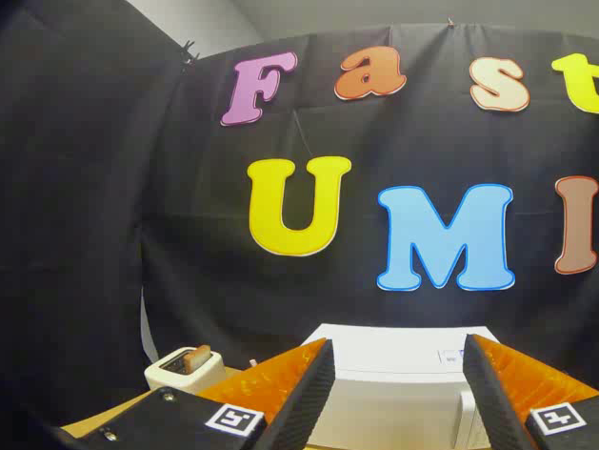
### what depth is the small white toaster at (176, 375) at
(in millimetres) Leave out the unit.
567

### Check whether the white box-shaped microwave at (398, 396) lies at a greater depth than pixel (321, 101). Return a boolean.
false

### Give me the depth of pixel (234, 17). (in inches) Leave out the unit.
78.4

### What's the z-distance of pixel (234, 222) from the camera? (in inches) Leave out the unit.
36.0

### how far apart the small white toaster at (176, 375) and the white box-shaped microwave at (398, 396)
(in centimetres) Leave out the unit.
46.0

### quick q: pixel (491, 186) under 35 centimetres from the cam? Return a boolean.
false

